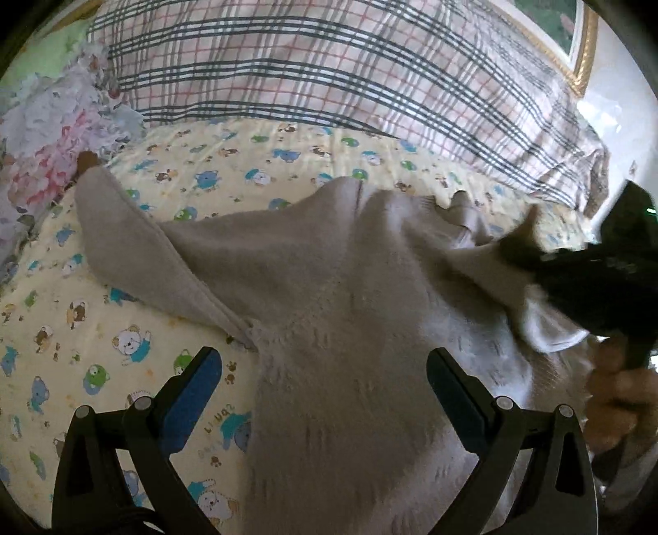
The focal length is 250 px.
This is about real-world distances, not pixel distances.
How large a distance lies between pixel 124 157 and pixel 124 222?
0.649 feet

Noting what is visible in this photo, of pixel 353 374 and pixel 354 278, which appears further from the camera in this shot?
pixel 354 278

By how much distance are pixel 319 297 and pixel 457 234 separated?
18.7 centimetres

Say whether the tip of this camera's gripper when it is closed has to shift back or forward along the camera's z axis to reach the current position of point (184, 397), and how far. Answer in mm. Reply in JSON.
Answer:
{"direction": "back", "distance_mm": 59}

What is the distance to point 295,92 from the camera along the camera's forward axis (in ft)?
1.055

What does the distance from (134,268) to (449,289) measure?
0.286 metres

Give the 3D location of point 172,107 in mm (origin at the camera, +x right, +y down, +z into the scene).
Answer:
(-258, -287, 303)

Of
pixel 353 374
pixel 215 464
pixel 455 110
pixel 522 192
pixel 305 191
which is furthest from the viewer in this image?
pixel 522 192

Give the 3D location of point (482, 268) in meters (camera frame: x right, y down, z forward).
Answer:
(0.144, -0.006, 0.199)

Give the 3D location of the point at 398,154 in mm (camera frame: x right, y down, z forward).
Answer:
(118, -193, 358)

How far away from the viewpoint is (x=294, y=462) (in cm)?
12.2

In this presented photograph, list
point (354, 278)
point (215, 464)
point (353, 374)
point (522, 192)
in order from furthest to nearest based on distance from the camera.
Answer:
point (522, 192) → point (354, 278) → point (353, 374) → point (215, 464)

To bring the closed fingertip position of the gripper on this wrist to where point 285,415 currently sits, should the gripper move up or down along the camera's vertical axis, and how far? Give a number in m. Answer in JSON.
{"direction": "down", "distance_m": 0.053}

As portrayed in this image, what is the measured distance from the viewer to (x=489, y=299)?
22.5 centimetres

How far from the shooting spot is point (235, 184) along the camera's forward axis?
26.3 cm

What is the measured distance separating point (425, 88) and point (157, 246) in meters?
0.445

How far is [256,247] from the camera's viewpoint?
8.22 inches

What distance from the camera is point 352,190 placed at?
0.256 m

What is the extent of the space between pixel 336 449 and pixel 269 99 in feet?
1.452

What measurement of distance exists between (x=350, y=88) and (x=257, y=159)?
0.646 feet

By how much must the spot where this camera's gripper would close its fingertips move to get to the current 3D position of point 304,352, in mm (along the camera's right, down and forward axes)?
(-13, 18, 40)

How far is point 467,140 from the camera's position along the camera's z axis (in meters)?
0.391

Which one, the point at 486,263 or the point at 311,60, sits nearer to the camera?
the point at 486,263

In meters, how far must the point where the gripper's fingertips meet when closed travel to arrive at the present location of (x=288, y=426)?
0.063

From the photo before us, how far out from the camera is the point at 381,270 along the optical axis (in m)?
0.216

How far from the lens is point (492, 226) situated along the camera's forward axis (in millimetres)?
359
